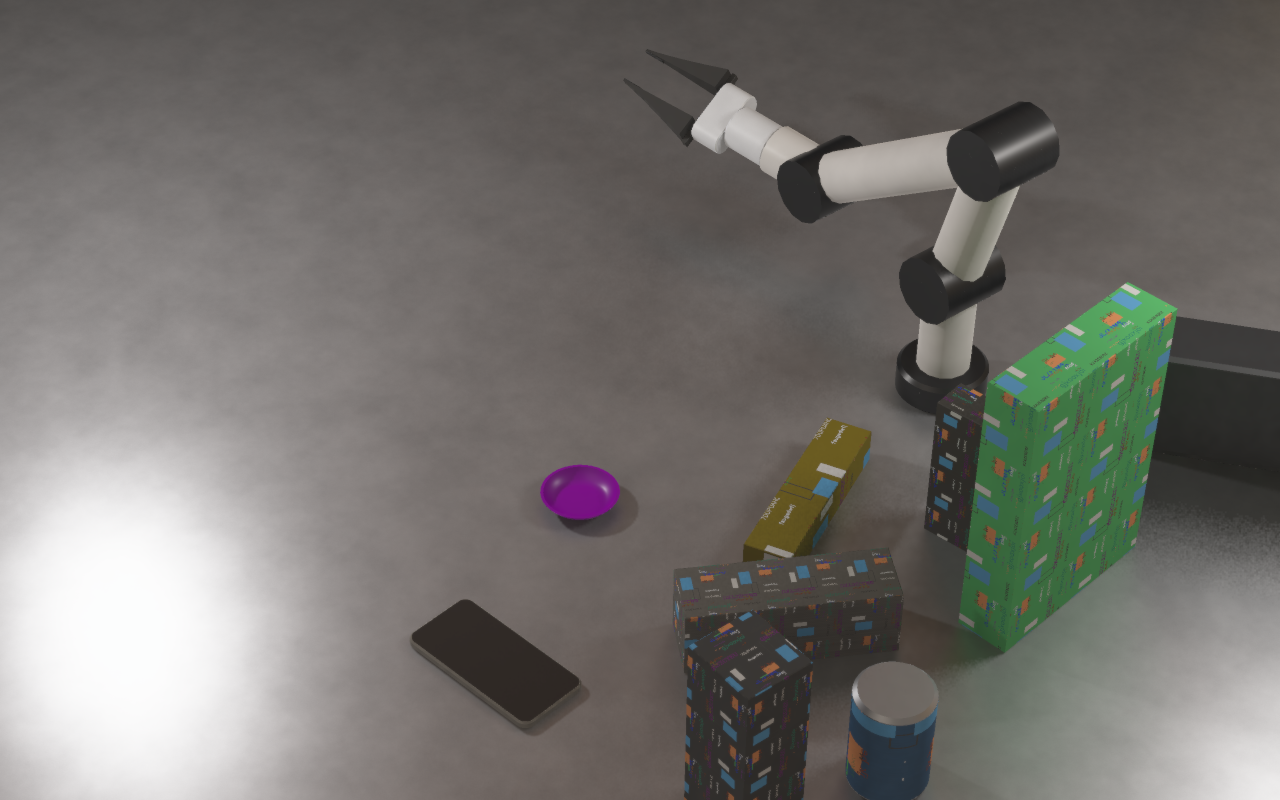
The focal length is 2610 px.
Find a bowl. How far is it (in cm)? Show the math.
Position in the image: (580, 492)
Endpoints: (540, 492), (619, 492)
Apparent span = 619 - 540 = 79 px
Real span: about 7.8 cm
Depth = focal length * real span / apparent span = 2610 * 7.8 / 79 = 257.7 cm
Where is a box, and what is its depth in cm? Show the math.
Position in the image: (797, 601)
Endpoints: (673, 621), (903, 597)
Apparent span = sqrt((903 - 673)^2 + (621 - 597)^2) = 231 px
Real span: about 21.0 cm
Depth = focal length * real span / apparent span = 2610 * 21.0 / 231 = 237.3 cm
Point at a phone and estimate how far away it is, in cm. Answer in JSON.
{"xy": [495, 663], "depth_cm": 238.9}
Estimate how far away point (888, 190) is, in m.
2.649
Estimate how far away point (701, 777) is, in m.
2.226
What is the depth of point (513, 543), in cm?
252.2
